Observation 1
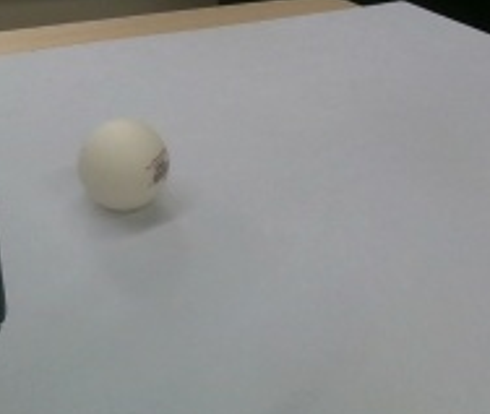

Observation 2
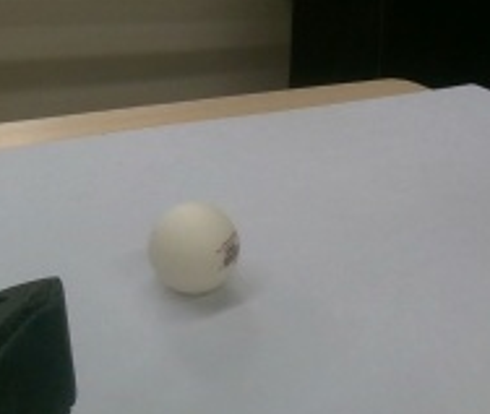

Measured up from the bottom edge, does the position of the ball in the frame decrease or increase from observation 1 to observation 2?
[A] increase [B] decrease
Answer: B
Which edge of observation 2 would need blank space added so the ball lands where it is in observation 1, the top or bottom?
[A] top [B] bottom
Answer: B
